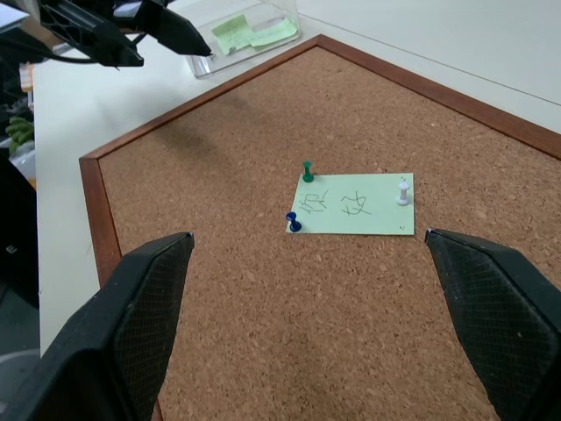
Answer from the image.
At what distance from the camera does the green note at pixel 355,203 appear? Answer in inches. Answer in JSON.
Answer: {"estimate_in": 8.6}
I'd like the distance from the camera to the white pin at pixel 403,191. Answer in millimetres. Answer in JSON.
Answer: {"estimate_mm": 205}
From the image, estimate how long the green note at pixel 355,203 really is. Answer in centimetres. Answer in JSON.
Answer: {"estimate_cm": 7.5}
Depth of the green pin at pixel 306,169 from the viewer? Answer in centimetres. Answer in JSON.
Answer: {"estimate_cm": 23.8}
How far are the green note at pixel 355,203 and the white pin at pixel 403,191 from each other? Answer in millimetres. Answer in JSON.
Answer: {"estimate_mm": 30}
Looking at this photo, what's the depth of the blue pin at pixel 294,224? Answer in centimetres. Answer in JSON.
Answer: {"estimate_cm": 21.5}
